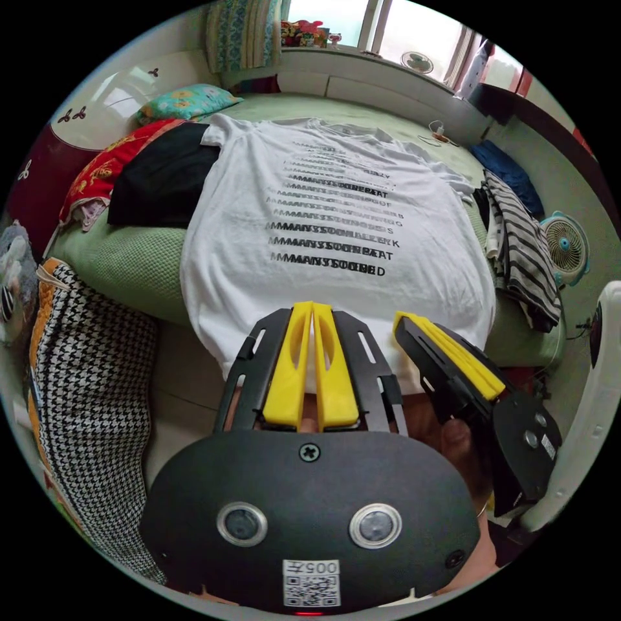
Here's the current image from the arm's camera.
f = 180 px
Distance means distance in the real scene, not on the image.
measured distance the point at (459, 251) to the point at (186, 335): 33 inches.
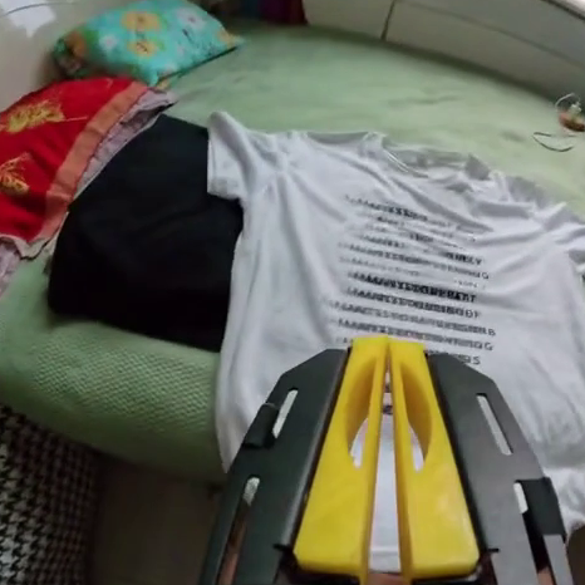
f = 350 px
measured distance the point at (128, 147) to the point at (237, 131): 7 inches.
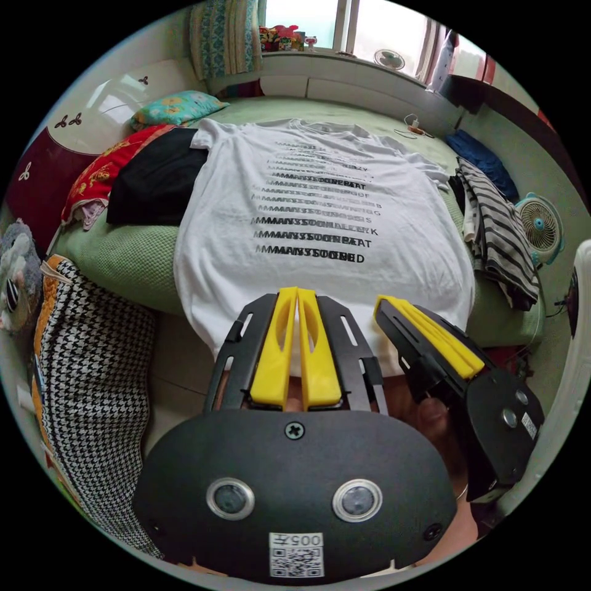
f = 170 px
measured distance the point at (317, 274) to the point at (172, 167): 15 inches.
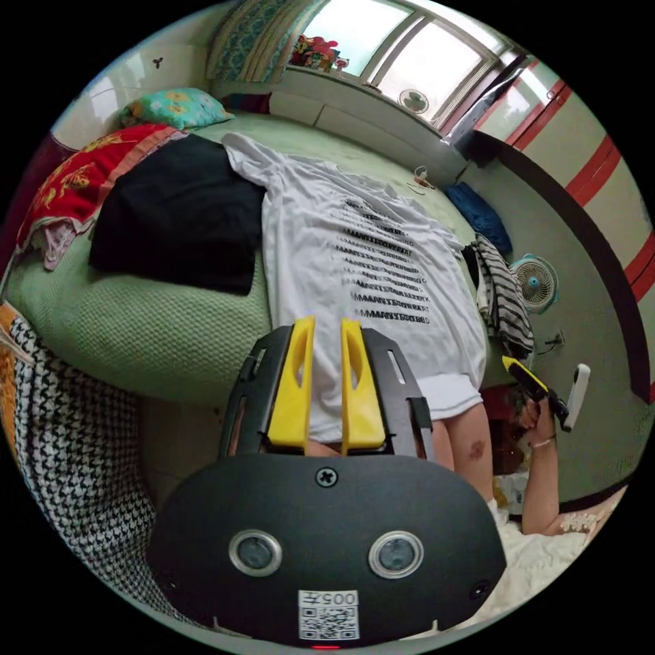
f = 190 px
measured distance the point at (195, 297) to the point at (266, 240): 5 inches.
